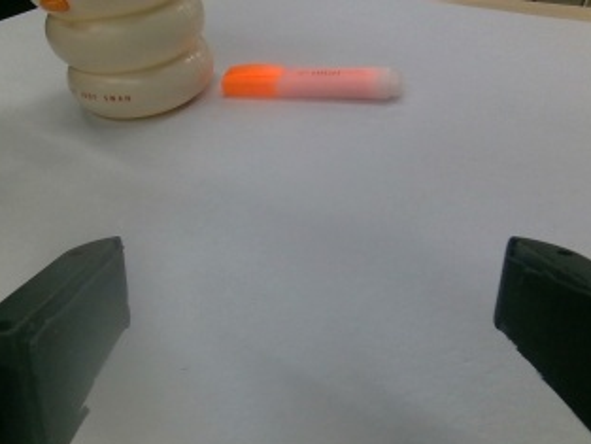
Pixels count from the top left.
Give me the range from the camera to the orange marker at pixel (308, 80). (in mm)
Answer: around 268 mm
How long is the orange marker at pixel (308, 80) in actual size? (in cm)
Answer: around 11.9 cm
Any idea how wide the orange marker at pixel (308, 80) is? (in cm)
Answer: around 2.0 cm
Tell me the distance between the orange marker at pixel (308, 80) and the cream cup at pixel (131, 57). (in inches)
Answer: around 4.4 in
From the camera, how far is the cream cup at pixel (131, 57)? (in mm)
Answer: around 243 mm
